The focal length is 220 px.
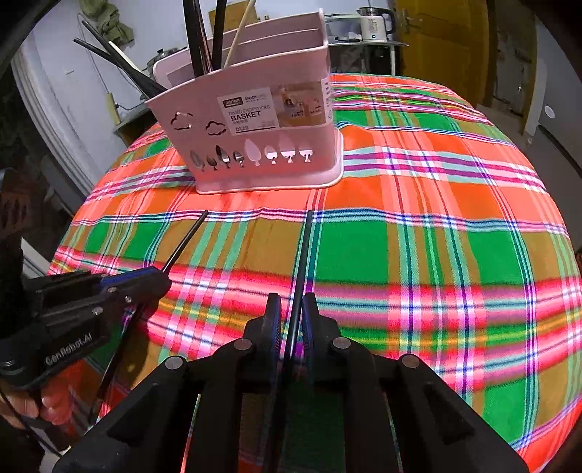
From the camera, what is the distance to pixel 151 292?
13.6 centimetres

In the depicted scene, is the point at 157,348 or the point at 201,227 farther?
the point at 201,227

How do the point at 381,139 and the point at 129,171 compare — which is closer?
the point at 381,139

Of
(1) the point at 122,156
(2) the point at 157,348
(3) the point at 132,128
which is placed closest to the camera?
(2) the point at 157,348

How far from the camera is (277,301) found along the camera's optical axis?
113mm

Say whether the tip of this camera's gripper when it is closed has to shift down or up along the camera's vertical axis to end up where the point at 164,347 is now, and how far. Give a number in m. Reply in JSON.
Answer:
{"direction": "down", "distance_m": 0.035}

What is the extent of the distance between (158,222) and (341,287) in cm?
18.6

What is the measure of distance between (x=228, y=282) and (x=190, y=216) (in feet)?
0.28

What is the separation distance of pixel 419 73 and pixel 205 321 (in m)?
1.72

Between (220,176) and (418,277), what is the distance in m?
0.18

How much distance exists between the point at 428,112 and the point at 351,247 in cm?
23.8

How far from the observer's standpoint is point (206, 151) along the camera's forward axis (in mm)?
170

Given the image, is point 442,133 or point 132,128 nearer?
point 442,133

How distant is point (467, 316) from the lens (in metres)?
0.10

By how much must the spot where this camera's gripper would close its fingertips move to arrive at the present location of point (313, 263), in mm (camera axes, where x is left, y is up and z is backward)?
(-14, 24, -11)

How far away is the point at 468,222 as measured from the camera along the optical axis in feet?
0.41

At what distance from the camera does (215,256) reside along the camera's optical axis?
160mm

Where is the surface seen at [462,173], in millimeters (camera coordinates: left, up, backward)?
(-157, 65, -151)

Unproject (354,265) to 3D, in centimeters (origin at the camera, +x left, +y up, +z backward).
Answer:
(-4.0, -1.3, -13.3)

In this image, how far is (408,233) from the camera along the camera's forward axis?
0.14 meters

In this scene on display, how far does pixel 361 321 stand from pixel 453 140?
220 millimetres

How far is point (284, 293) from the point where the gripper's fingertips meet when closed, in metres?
0.009

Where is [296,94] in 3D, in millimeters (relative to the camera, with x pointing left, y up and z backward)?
(-5, 94, -118)

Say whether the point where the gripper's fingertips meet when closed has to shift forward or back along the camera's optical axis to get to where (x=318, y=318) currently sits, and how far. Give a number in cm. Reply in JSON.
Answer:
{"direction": "back", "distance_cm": 3.3}

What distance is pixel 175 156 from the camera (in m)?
0.27

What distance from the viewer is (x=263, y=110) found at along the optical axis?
5.17 inches

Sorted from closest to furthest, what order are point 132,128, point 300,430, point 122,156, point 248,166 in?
1. point 300,430
2. point 248,166
3. point 122,156
4. point 132,128
